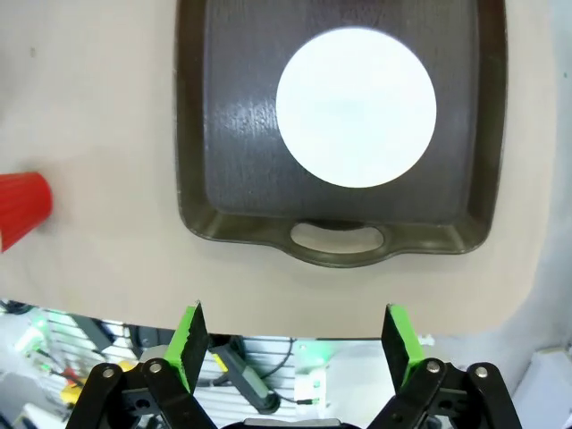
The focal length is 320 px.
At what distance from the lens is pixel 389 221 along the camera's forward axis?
29.4cm

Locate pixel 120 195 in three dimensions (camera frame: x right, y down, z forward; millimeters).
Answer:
(-181, -28, 312)

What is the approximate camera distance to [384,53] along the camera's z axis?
19.7 cm

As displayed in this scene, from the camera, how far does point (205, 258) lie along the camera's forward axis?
12.89 inches

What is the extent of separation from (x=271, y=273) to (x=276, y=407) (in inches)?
14.56

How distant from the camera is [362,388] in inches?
17.58

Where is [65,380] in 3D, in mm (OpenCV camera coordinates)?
(-569, 401, 610)

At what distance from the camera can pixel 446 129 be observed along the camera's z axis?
0.261 meters

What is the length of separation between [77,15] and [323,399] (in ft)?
2.099

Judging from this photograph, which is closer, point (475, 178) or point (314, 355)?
point (475, 178)

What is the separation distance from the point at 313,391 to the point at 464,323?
325 mm

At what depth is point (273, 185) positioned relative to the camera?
29.2 centimetres

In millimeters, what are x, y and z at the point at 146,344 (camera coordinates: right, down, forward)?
(-279, 238, 555)

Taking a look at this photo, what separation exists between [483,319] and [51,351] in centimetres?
89.2

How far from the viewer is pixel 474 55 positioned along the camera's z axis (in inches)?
9.25

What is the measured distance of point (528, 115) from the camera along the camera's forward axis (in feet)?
0.815

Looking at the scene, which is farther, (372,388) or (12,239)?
(372,388)

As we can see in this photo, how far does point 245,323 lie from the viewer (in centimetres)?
34.9

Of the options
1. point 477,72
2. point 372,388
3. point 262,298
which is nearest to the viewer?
point 477,72

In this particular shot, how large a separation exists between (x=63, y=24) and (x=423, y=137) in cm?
38.7

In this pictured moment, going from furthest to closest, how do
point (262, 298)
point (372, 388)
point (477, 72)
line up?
point (372, 388) → point (262, 298) → point (477, 72)

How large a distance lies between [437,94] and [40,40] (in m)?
0.436
